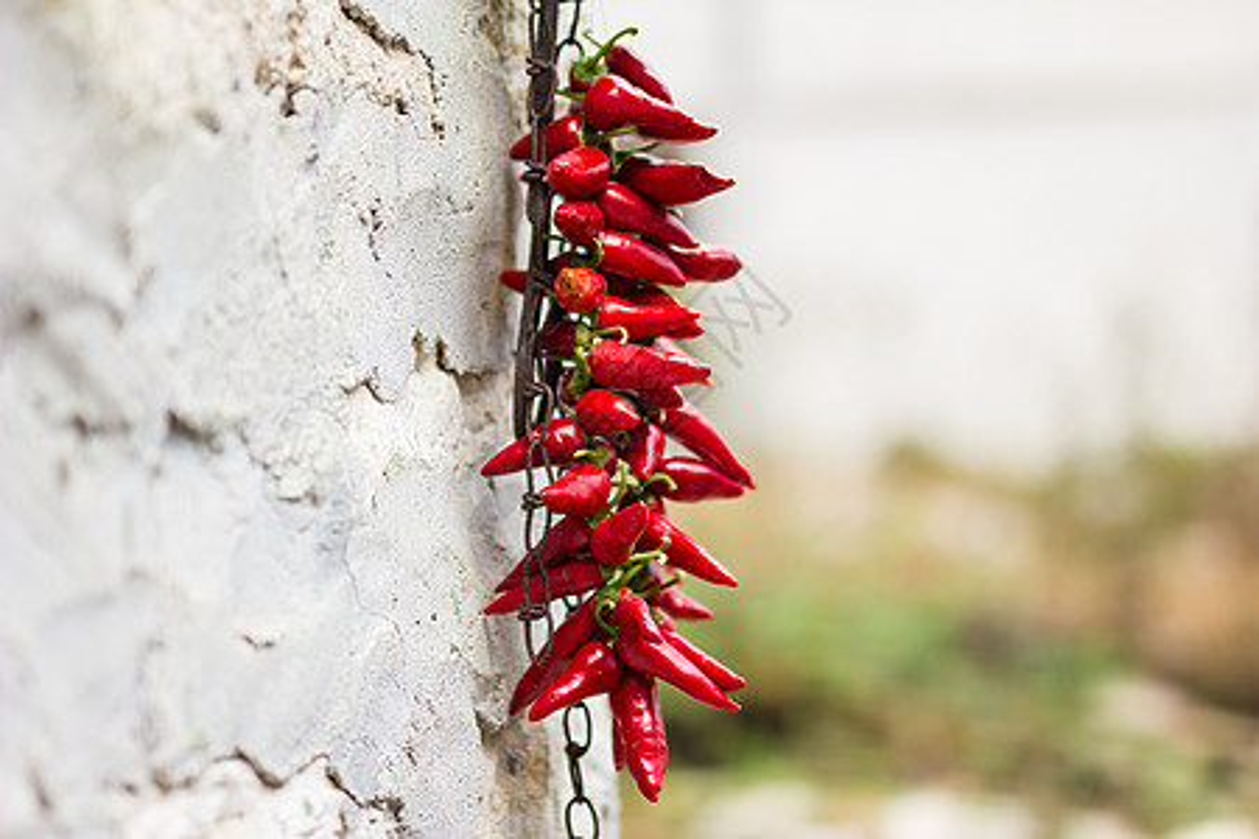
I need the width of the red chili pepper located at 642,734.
20 mm
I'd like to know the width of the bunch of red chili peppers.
106 mm
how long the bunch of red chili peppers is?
373 mm
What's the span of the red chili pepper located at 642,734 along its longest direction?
62 mm
